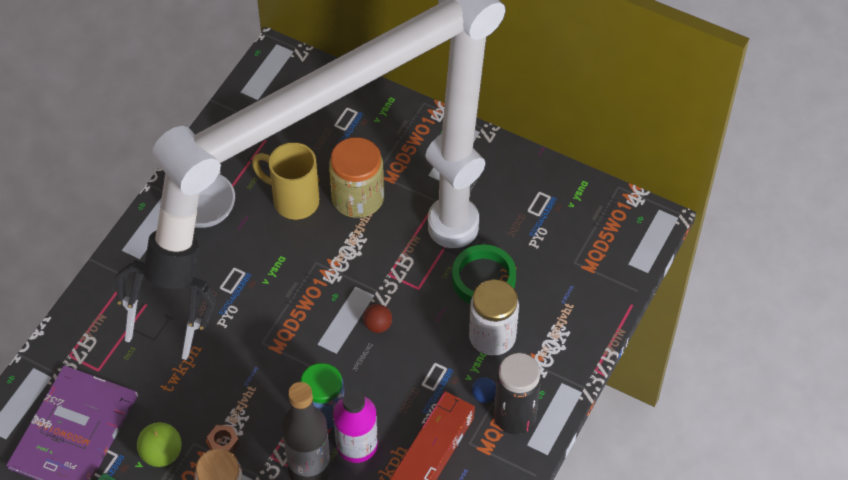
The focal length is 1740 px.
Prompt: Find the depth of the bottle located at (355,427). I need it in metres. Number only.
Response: 2.37

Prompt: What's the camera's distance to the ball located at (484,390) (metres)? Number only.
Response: 2.48

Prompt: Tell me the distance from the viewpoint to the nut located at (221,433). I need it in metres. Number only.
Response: 2.46

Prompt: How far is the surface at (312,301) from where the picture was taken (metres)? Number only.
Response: 2.59

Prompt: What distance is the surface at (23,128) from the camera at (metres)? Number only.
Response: 3.57

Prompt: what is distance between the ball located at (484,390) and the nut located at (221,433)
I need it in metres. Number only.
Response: 0.38

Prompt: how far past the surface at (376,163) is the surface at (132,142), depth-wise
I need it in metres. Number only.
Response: 0.95

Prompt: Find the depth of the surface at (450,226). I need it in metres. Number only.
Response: 2.62

